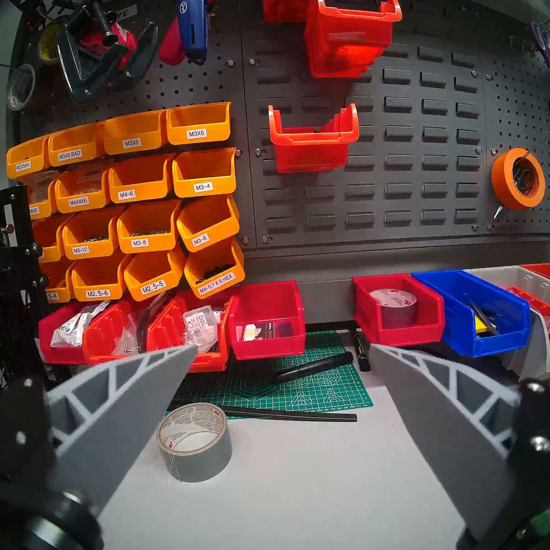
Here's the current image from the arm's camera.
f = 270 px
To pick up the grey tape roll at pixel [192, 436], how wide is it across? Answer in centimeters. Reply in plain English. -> The span of the grey tape roll at pixel [192, 436] from edge to edge is 8.2 centimeters.
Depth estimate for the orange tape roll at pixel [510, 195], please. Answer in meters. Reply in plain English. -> The z-distance from the camera to the orange tape roll at pixel [510, 195] is 0.433 meters.
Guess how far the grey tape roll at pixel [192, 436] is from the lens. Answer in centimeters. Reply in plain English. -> From the viewpoint of this photo, the grey tape roll at pixel [192, 436] is 34.5 centimeters away.
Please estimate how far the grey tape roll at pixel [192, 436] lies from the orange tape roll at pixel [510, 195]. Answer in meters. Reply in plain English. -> The direct distance between the grey tape roll at pixel [192, 436] and the orange tape roll at pixel [510, 195] works out to 0.660 meters.
